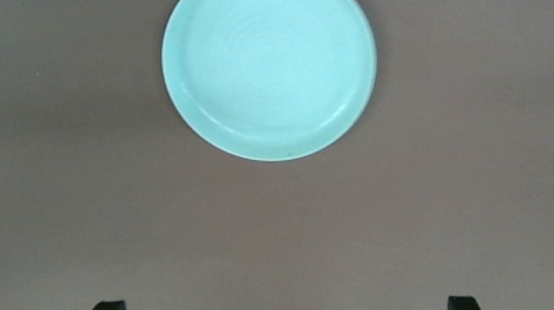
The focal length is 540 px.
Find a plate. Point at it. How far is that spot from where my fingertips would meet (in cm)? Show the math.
Where the fingertips would meet: pixel (290, 308), depth ≈ 16.4 cm
Plate: pixel (269, 49), depth ≈ 48.4 cm
Forward = object depth − fingertip depth = 48.4 − 16.4 = 32.0 cm
Right of the fingertips ≈ -3.9 cm
Down from the fingertips ≈ -11.2 cm
Total distance = √(forward² + right² + down²) = √(32.0² + (-3.9)² + (-11.2)²) = 34.1 cm
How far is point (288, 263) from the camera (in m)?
0.571
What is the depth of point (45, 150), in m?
0.512
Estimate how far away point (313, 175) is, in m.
0.534
